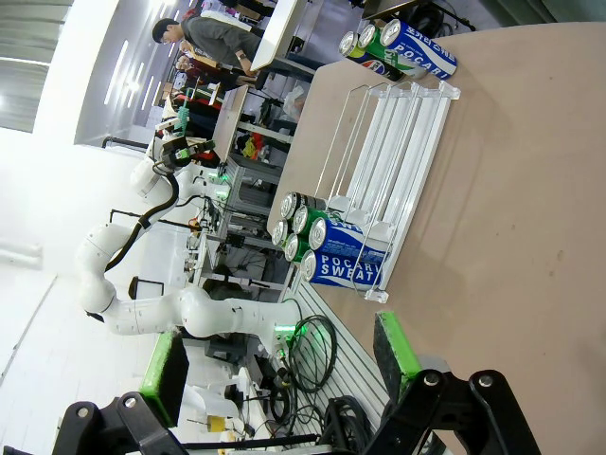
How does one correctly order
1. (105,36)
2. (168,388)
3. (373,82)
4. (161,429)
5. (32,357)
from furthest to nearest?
(105,36) > (32,357) > (373,82) > (168,388) > (161,429)

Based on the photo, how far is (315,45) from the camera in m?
3.936

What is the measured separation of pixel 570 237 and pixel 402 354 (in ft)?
1.070

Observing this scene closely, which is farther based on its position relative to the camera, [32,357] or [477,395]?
[32,357]

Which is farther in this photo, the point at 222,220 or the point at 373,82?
the point at 222,220

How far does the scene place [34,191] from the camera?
341.5 cm

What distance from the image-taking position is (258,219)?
311.9 centimetres

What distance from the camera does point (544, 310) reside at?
31.3 cm

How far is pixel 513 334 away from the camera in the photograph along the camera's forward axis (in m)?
0.343

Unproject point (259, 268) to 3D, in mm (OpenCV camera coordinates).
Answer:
(-449, 343, 3495)

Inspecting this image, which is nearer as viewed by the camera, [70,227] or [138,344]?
[138,344]

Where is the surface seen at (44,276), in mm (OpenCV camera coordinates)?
(-3240, 512, 3406)

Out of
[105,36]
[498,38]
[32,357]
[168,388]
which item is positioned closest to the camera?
[168,388]

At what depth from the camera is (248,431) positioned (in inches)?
46.09

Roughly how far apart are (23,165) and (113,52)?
2.014 meters

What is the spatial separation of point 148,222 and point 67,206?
364.7cm

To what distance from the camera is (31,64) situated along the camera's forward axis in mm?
3274

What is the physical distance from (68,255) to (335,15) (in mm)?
4471

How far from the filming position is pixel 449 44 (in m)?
0.523

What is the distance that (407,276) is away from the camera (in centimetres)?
53.4

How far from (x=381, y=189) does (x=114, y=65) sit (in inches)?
200.30

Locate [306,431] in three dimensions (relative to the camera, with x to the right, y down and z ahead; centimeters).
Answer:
(0.8, 61.4, 95.6)

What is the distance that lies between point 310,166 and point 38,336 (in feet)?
10.609
